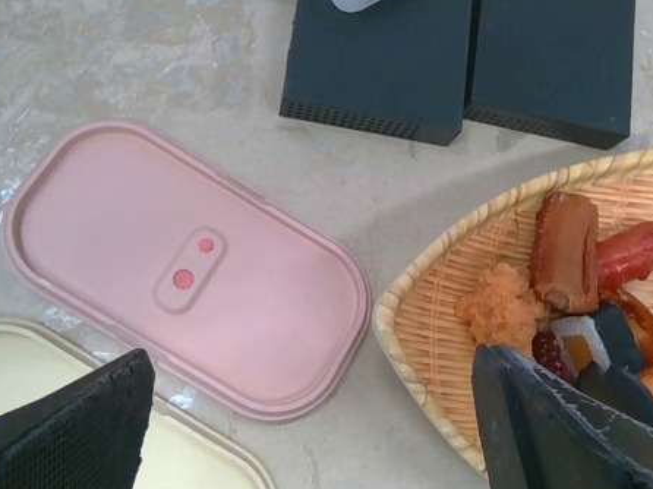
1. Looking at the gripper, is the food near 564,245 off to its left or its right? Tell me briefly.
The food near 564,245 is positioned to the gripper's right.
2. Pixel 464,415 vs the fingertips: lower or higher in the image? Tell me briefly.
Pixel 464,415 is lower in the image.
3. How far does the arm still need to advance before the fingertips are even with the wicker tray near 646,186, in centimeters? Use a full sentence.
Looking down the gripper's axis, the fingertips are behind the wicker tray near 646,186 by 18.6 centimeters.
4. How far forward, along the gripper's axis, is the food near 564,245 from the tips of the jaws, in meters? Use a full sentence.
The along-axis distance from the fingertips to the food near 564,245 works out to 0.133 meters.
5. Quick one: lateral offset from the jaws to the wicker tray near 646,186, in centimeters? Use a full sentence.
Seen from the wrist camera, the wicker tray near 646,186 is offset from the fingertips by 17.4 centimeters to the right.
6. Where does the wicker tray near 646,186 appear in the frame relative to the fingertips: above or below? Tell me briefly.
In the frame, the wicker tray near 646,186 is above the fingertips.
